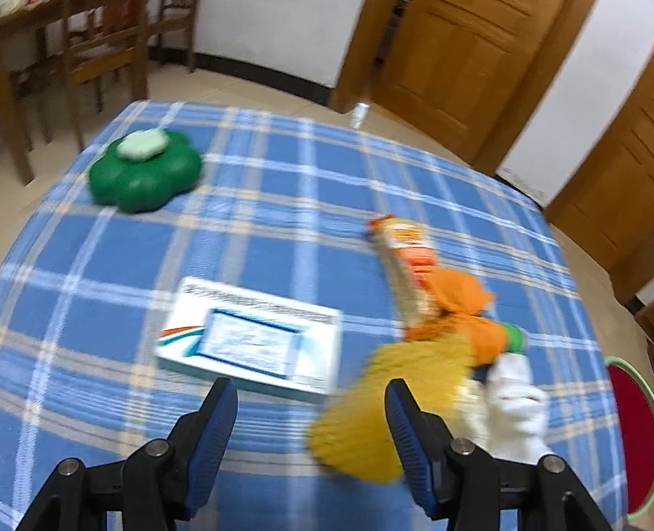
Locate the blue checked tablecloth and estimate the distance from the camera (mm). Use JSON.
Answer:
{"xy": [265, 189], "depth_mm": 252}

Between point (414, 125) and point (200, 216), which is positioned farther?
point (414, 125)

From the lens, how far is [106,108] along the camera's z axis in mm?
1281

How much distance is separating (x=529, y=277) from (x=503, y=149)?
148.5 cm

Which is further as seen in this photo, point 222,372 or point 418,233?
point 418,233

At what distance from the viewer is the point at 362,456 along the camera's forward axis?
0.12m

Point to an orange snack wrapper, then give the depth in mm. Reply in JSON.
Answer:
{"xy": [405, 248], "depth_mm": 218}

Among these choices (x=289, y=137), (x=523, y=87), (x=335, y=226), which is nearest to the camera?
(x=335, y=226)

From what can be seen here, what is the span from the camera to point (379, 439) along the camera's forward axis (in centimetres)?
11.4

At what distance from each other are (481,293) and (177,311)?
0.19 metres

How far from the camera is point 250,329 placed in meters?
0.15

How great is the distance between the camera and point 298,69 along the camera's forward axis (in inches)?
62.95

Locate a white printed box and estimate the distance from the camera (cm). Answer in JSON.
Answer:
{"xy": [255, 337], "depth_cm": 15.2}

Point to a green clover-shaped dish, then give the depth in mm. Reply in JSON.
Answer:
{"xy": [144, 169], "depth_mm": 198}

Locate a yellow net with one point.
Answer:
(371, 411)

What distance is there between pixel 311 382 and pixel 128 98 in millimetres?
1931

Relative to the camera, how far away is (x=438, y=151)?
1.72 m

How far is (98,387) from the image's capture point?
129 mm

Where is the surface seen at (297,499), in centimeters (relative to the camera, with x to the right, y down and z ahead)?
(-1.3, 10.9, 12.3)

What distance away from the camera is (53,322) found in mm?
139

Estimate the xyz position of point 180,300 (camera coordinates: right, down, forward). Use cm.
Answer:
(-7.5, 1.7, 15.4)

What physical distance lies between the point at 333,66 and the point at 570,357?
1.75m
